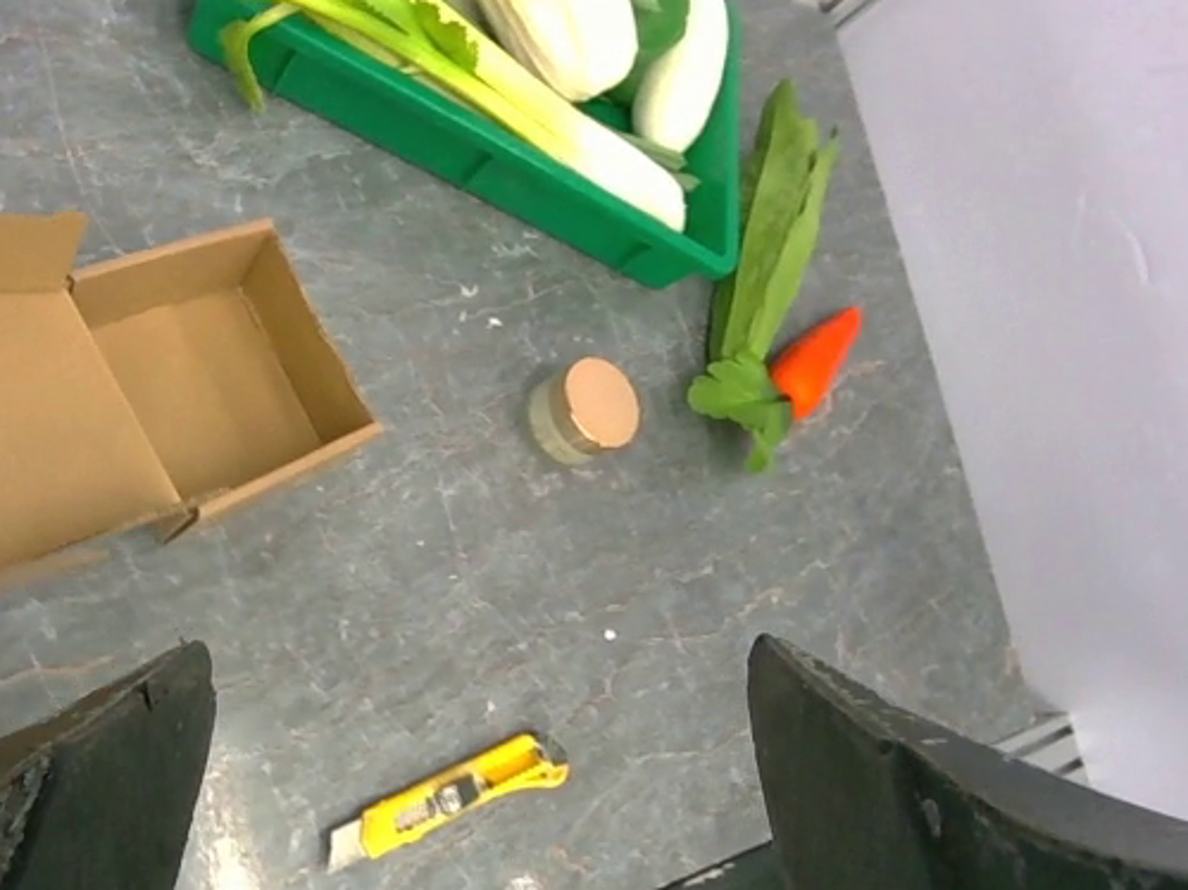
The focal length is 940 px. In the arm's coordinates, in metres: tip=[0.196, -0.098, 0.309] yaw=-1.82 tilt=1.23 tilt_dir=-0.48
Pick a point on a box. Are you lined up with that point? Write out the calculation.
Box: at (39, 405)
Where the gripper would land if lowered vertically: (99, 762)
Offset right in the picture ≈ -0.049 m
Offset up in the picture ≈ 0.120 m
Picture right, in the arm's axes = (cos(yaw), sin(yaw)) = (cos(-1.82), sin(-1.82)) = (-0.247, -0.969)
Picture up, in the arm's axes = (-sin(yaw), cos(yaw)) = (0.969, -0.247)
Move = offset right × picture right + offset up × picture up = -0.049 × (-0.247, -0.969) + 0.120 × (0.969, -0.247) = (0.128, 0.018) m
Target = tip + move = (0.196, -0.098) + (0.128, 0.018) = (0.324, -0.080) m
Distance to move = √(0.128² + 0.018²) = 0.129 m
Lined up (within 0.02 m)? 0.129 ≥ 0.02, so no
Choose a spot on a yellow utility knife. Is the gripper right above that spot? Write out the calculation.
Yellow utility knife: at (520, 762)
Where the gripper would land if lowered vertically: (99, 762)
Offset right in the picture ≈ 0.211 m
Offset up in the picture ≈ 0.004 m
Picture right, in the arm's axes = (cos(yaw), sin(yaw)) = (cos(-1.82), sin(-1.82)) = (-0.247, -0.969)
Picture up, in the arm's axes = (-sin(yaw), cos(yaw)) = (0.969, -0.247)
Move = offset right × picture right + offset up × picture up = 0.211 × (-0.247, -0.969) + 0.004 × (0.969, -0.247) = (-0.048, -0.205) m
Target = tip + move = (0.196, -0.098) + (-0.048, -0.205) = (0.148, -0.303) m
Distance to move = √((-0.048)² + (-0.205)²) = 0.211 m
Lined up (within 0.02 m)? 0.211 ≥ 0.02, so no
